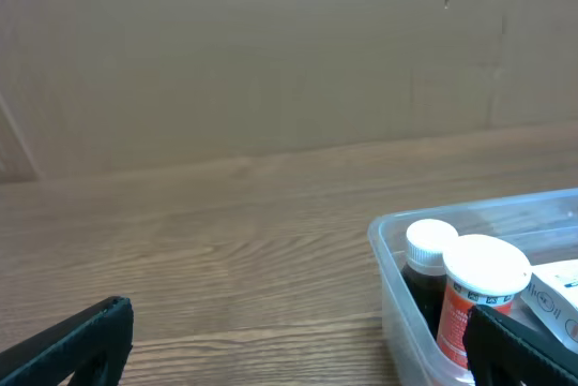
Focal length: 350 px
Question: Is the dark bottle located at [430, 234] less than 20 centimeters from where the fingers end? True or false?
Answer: true

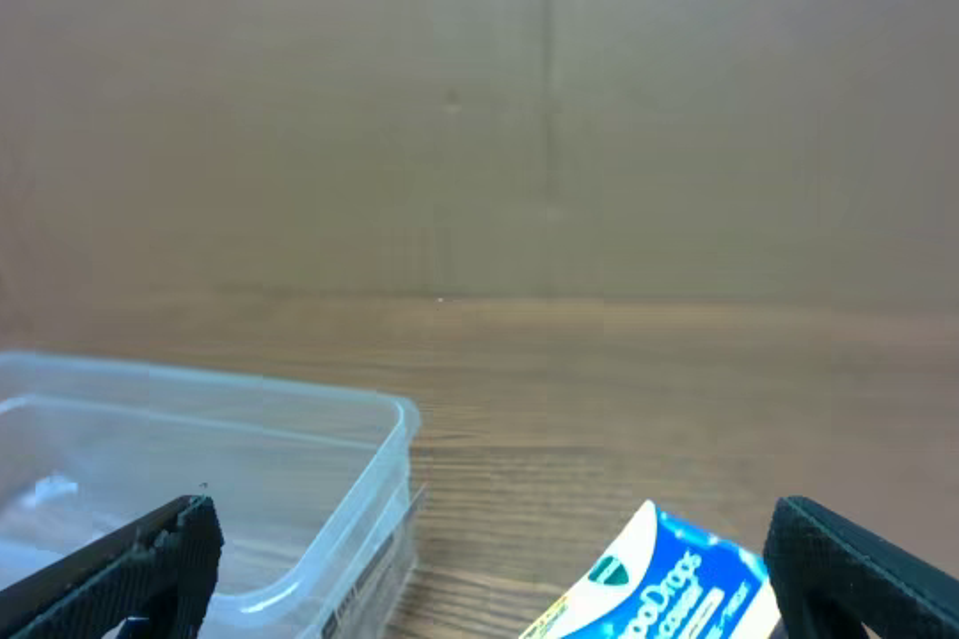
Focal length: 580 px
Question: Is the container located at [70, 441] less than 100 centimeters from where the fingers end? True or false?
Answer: true

